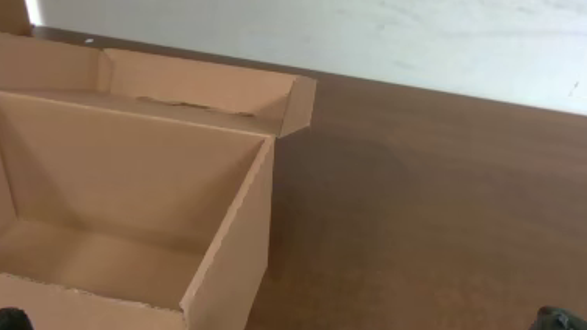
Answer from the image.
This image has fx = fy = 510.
Q1. How much distance separates the camera from the surface at (485, 31) (mm)?
A1. 558 mm

Q2. Determine whether the surface at (44, 56) is positioned farther from the camera than the surface at (196, 14).
A2. nope

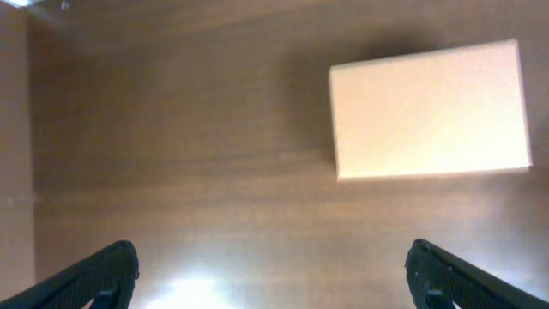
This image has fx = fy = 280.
Q3. How much distance separates the camera from the surface at (412, 50) (mm)?
A3. 419 mm

Q4. Determine whether the surface at (498, 202) is positioned farther from the camera than the surface at (35, 141).
A4. nope

